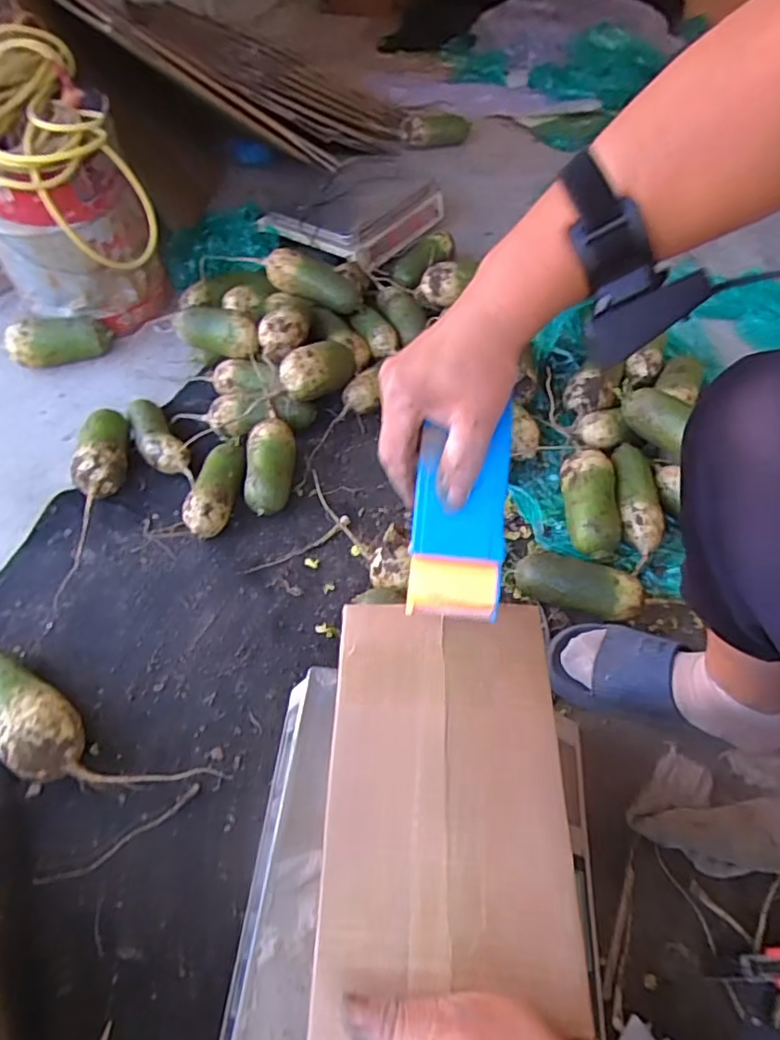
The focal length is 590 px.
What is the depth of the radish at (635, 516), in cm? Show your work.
Opposite edges: (623, 443), (647, 563)
Real size ≈ 17.5 cm
Size in the image = √((647 - 623)² + (563 - 443)²) = 122 px
Distance = focal length × real size / size in the image = 590 × 17.5 / 122 = 84.6 cm
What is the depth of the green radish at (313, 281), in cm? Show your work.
Opposite edges: (263, 261), (362, 300)
Real size ≈ 19.4 cm
Size in the image = √((362 - 263)² + (300 - 261)²) = 106 px
Distance = focal length × real size / size in the image = 590 × 19.4 / 106 = 108.0 cm
